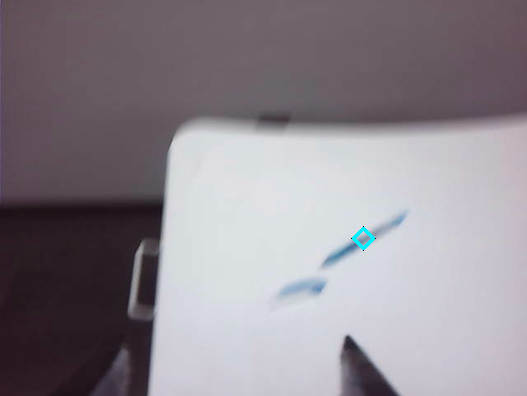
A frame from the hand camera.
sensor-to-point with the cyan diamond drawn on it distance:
48 centimetres
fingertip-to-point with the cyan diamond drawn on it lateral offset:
12 centimetres right
